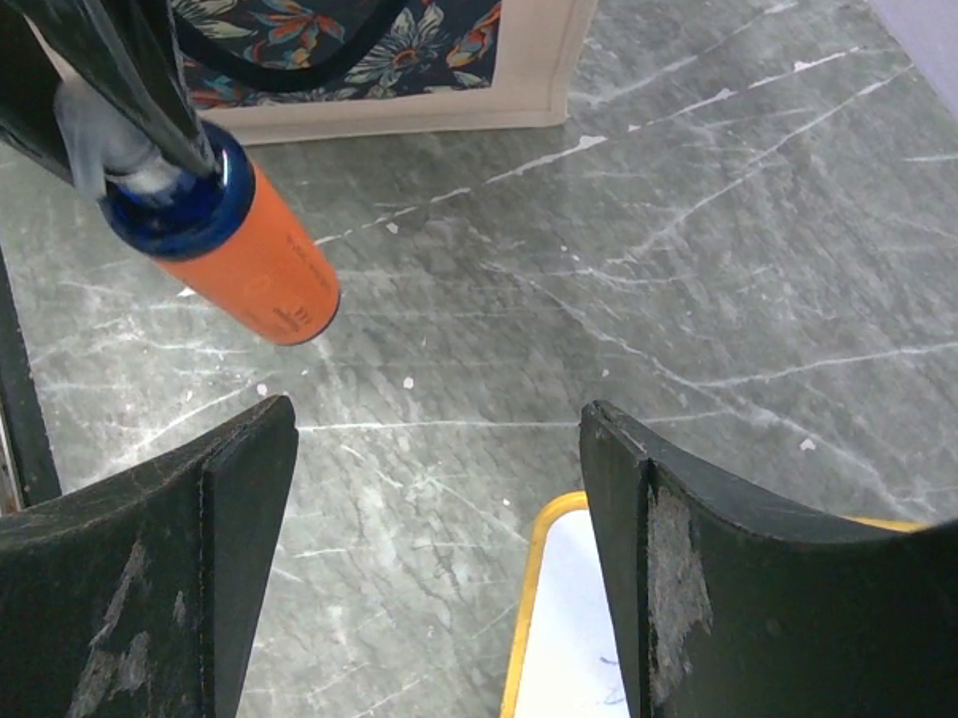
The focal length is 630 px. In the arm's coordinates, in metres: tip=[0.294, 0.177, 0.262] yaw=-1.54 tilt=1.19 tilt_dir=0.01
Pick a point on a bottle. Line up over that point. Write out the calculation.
Bottle: pixel (221, 232)
Going straight down, the gripper lands at: (439, 483)
Error right in the picture ≈ -0.081 m
Error up in the picture ≈ 0.074 m
Picture right, in the arm's axes = (cos(yaw), sin(yaw)) = (cos(-1.54), sin(-1.54)) = (0.031, -1.000)
Picture up, in the arm's axes = (-sin(yaw), cos(yaw)) = (1.000, 0.031)
Move = error right * picture right + error up * picture up = -0.081 * (0.031, -1.000) + 0.074 * (1.000, 0.031) = (0.071, 0.083) m
Goal = tip + move = (0.294, 0.177) + (0.071, 0.083) = (0.365, 0.260) m
Length of the move = sqrt(0.071^2 + 0.083^2) = 0.109 m
Lined up before moving (within 0.02 m)? 0.109 >= 0.02, so no
